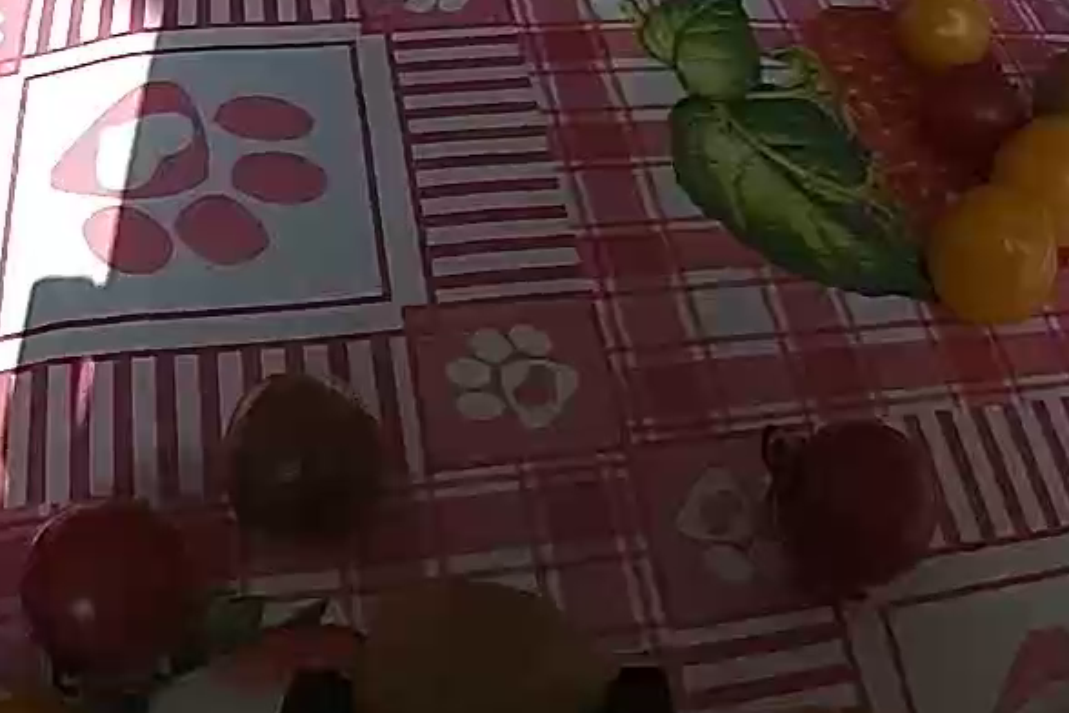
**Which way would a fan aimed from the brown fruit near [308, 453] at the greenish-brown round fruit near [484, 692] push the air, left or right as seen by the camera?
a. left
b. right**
b.

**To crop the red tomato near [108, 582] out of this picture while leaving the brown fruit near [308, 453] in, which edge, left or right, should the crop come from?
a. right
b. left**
b.

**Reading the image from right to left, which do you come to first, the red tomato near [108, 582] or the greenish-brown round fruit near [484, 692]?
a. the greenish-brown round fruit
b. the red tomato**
a.

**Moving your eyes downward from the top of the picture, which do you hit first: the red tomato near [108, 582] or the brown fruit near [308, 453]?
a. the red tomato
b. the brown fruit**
b.

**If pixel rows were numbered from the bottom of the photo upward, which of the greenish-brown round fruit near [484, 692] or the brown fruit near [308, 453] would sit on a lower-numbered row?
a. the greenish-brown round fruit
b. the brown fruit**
a.

